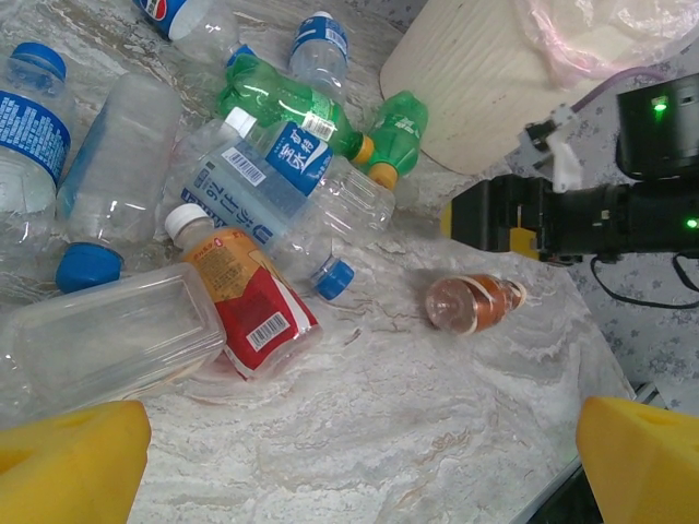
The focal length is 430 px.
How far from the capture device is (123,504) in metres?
0.086

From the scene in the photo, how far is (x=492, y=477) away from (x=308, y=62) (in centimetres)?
43.7

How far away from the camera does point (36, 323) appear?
198 millimetres

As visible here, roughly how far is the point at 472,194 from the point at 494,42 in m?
0.215

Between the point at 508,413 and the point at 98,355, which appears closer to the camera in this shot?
the point at 98,355

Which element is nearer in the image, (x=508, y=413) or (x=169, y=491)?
(x=169, y=491)

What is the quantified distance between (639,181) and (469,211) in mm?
127

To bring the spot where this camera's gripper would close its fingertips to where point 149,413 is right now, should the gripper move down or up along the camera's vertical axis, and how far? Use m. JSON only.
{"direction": "down", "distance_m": 0.055}

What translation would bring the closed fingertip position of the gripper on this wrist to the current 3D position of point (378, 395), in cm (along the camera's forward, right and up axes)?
(26.5, 1.8, -7.6)

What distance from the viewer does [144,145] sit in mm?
276

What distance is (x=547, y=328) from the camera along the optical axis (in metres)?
0.565

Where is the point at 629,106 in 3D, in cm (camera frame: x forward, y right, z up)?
(29.8, 19.3, 11.0)

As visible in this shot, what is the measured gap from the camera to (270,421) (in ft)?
0.966

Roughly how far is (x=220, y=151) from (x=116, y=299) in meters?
0.134

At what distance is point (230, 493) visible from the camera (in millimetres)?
260

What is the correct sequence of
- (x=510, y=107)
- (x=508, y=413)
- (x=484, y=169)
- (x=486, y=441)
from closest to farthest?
(x=486, y=441) < (x=508, y=413) < (x=510, y=107) < (x=484, y=169)

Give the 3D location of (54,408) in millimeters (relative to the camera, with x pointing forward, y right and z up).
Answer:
(191, -135, -66)

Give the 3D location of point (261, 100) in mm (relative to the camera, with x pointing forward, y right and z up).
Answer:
(371, -81, 141)

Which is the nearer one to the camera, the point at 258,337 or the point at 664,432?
the point at 664,432

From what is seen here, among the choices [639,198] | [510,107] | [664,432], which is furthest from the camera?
[510,107]

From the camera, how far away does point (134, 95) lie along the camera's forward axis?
289 mm

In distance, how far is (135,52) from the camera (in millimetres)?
376

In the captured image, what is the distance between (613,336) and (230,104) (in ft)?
2.276

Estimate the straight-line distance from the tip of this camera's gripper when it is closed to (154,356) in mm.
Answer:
162

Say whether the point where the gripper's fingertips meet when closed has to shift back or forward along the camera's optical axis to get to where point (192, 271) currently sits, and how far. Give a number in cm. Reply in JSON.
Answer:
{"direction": "forward", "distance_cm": 15.2}

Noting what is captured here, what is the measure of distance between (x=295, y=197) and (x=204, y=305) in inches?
4.84

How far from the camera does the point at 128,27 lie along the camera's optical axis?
384 mm
